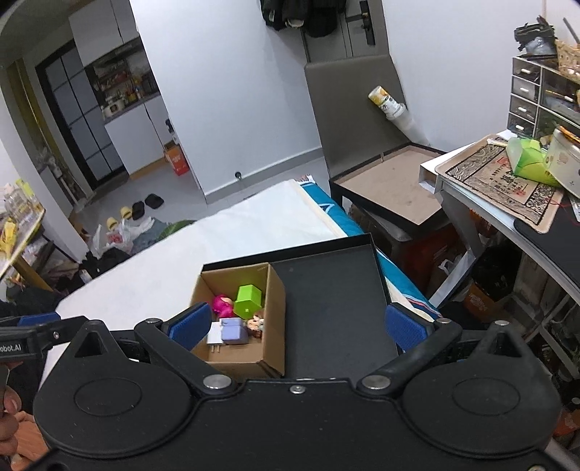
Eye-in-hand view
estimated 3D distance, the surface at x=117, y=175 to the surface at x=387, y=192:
342.3 cm
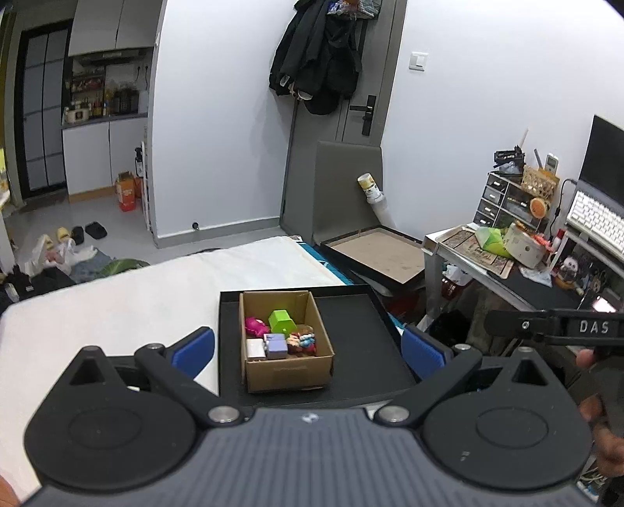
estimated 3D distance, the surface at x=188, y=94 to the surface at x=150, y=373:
173.1 cm
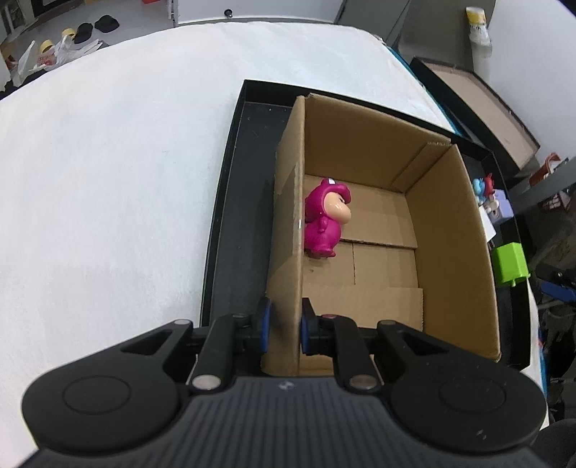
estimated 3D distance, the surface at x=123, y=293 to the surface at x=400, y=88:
50.5 cm
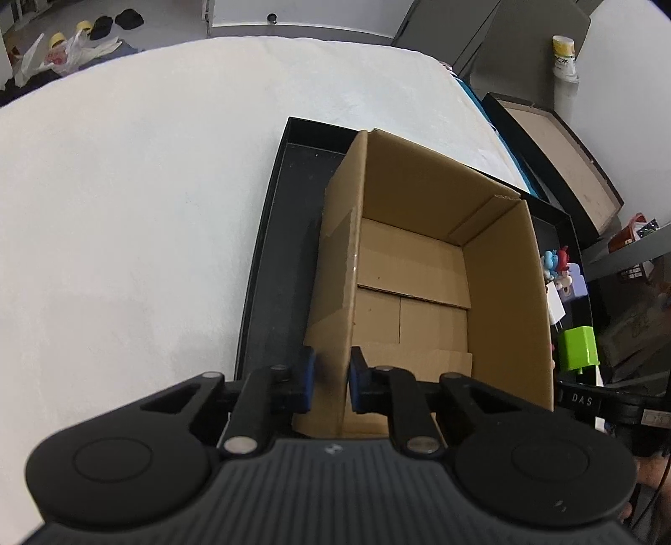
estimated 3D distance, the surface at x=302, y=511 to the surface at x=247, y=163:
30.0 cm
